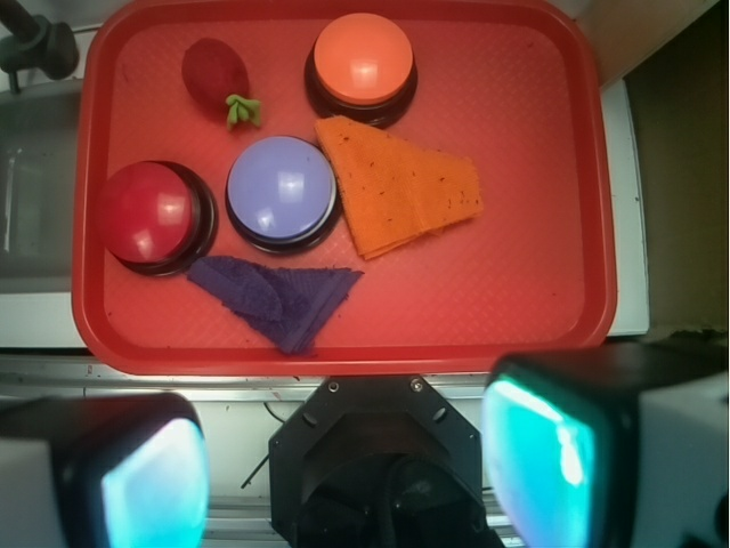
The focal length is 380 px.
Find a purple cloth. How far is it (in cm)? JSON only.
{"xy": [280, 295], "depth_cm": 29.8}
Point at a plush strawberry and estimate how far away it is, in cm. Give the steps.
Position in the image: (215, 71)
Opposite edges: (195, 100), (246, 74)
Span in pixels = √((246 − 195)² + (100 − 74)²) = 57 px
True span ≈ 4.6 cm
Depth = focal length × true span / span in pixels = 380 × 4.6 / 57 = 30.7 cm
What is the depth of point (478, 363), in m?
0.300
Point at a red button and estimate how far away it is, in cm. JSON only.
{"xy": [149, 212], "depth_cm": 27.7}
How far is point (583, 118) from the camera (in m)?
0.319
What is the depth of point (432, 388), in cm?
29.4
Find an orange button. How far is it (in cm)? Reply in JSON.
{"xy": [363, 59], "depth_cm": 28.0}
